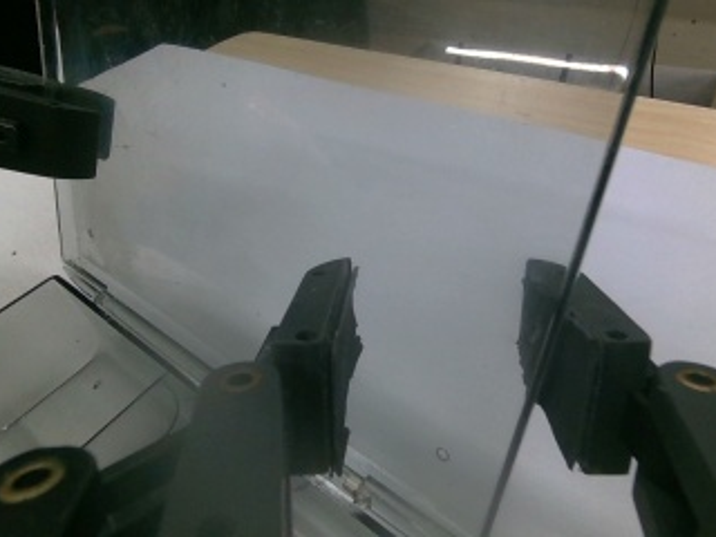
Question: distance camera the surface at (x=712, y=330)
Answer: 174 mm

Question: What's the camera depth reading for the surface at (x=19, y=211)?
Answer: 319 mm

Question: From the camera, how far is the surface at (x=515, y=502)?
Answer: 147 mm

